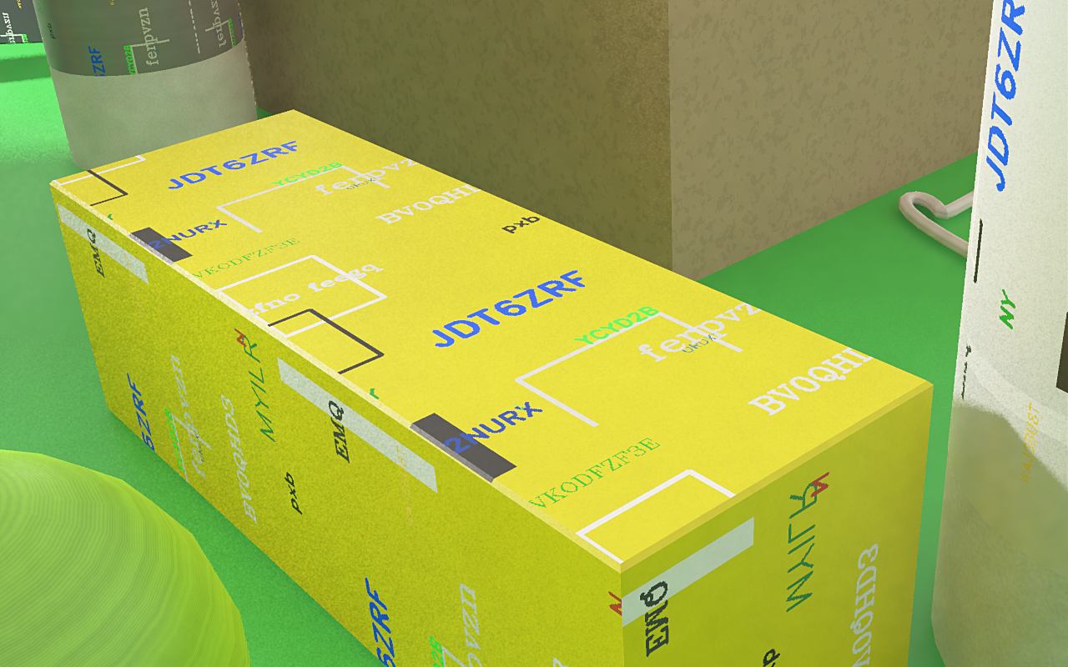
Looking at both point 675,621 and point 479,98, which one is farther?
point 479,98

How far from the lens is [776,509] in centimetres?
19.6

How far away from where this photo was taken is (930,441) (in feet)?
1.033

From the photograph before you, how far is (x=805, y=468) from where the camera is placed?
7.79 inches

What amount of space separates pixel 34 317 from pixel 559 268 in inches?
8.51

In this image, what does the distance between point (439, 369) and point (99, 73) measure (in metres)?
0.317

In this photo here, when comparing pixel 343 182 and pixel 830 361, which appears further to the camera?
pixel 343 182

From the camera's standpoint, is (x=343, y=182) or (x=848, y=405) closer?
(x=848, y=405)

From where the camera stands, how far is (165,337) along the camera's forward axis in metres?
0.293

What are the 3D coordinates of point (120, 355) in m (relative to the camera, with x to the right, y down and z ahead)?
(-0.102, 0.005, 0.325)

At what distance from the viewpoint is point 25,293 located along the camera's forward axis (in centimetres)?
42.1

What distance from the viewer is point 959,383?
230mm

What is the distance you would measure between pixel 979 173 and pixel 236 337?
5.55 inches

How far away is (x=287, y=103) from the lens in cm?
54.9

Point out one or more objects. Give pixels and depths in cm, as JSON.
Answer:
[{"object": "box", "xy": [494, 415], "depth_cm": 21.3}]

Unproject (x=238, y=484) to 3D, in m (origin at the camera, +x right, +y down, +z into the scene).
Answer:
(-0.065, 0.033, 0.290)

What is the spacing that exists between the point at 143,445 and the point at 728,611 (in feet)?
0.623

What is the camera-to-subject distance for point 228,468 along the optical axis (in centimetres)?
29.1
